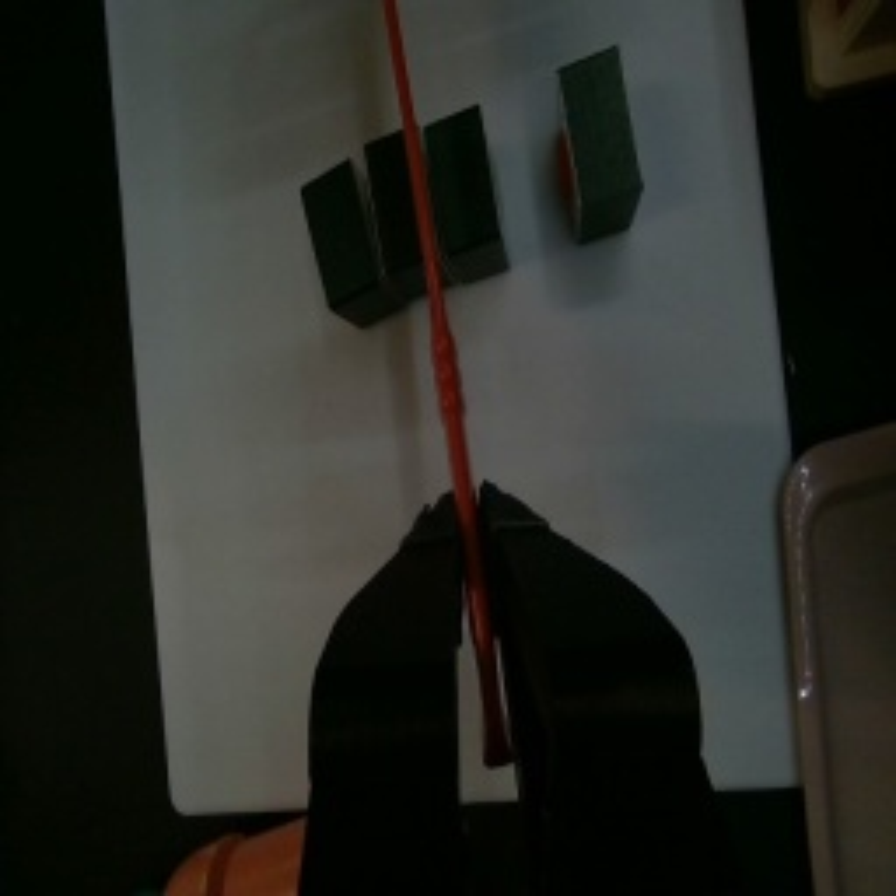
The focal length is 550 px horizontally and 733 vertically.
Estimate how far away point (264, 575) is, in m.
0.227
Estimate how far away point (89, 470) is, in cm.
24.4
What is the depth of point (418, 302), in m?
0.216
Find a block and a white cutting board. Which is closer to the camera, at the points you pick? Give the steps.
Block: pixel (600, 155), depth ≈ 17.2 cm
White cutting board: pixel (628, 390), depth ≈ 20.0 cm
Comparison: 17.2 < 20.0
Closer to the camera: block
